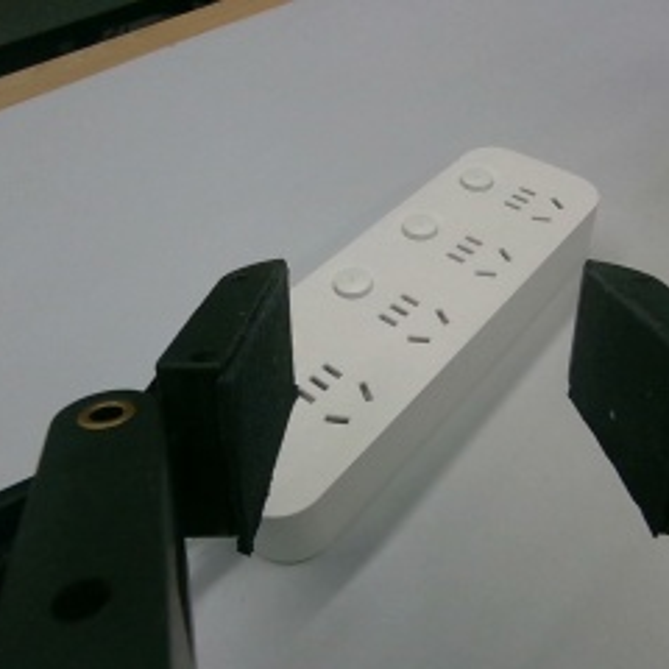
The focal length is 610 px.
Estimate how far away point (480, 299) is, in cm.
22.5
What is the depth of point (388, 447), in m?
0.197
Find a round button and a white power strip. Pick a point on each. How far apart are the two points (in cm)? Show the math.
Round button: at (355, 282), depth ≈ 23.0 cm
White power strip: at (411, 310), depth ≈ 22.3 cm
Gap across the image ≈ 2.4 cm
Depth gap = 23.0 - 22.3 = 0.7 cm
Distance = √(gap across the image² + depth gap²) = √(2.4² + 0.7²) = 2.5 cm
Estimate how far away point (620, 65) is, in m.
0.416
